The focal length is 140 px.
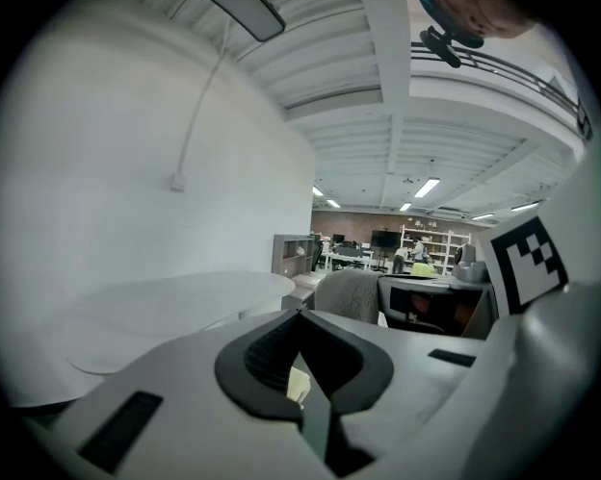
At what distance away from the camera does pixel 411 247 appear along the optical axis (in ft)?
16.098

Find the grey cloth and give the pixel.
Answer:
(350, 290)

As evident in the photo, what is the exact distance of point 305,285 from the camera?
1.706 meters

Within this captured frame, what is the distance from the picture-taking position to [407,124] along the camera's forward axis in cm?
135.0

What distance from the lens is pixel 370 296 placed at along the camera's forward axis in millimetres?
129

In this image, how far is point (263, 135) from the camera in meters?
1.201

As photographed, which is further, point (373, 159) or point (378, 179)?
point (378, 179)

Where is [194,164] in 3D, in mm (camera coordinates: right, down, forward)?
(-669, -479, 726)

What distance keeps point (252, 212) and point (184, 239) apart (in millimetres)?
625

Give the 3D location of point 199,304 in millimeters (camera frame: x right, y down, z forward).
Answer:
(-457, 296, 551)

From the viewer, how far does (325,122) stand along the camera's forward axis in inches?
65.62

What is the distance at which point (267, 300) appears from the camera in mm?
691

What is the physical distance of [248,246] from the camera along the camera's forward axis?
49.13 inches

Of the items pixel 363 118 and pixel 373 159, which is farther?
pixel 373 159

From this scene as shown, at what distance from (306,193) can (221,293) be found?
188.2 cm

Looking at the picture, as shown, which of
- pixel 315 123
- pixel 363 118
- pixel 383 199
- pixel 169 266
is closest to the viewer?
pixel 169 266

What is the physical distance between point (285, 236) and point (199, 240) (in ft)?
2.939

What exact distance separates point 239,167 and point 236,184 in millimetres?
141
